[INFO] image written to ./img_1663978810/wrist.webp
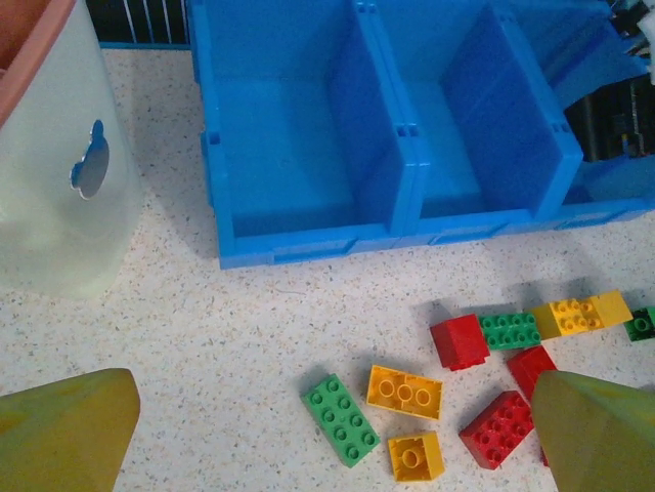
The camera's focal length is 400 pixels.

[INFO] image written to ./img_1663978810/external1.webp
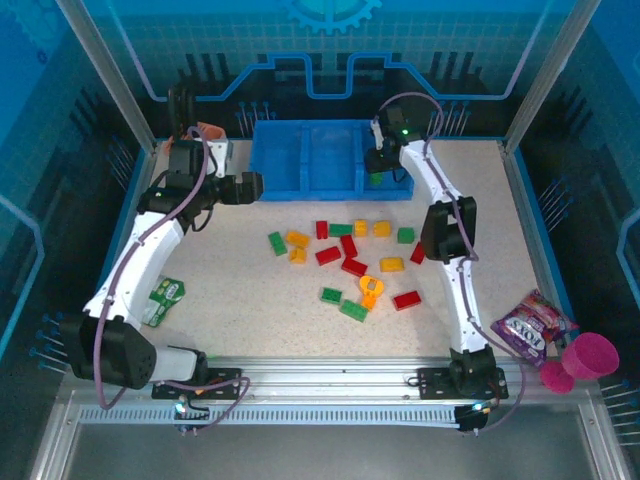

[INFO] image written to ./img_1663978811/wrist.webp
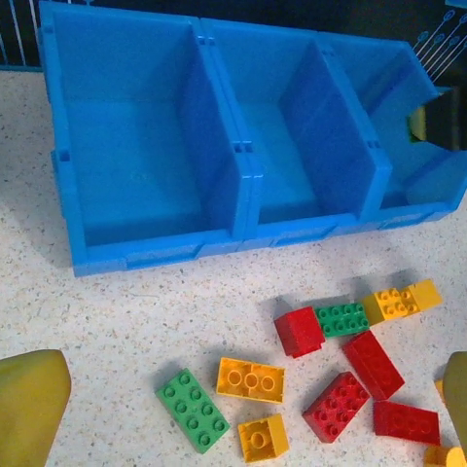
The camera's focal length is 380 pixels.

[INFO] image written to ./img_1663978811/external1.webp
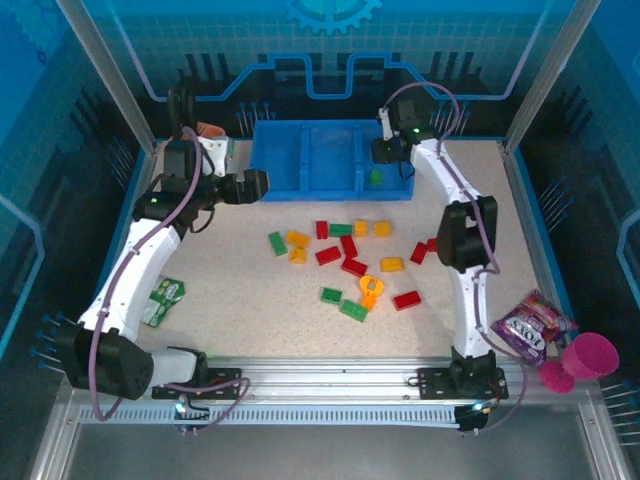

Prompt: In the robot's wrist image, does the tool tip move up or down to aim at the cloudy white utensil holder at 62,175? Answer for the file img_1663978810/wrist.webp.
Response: up

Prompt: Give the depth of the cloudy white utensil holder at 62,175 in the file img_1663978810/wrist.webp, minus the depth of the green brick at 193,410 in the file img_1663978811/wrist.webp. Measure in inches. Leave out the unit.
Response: -4.4

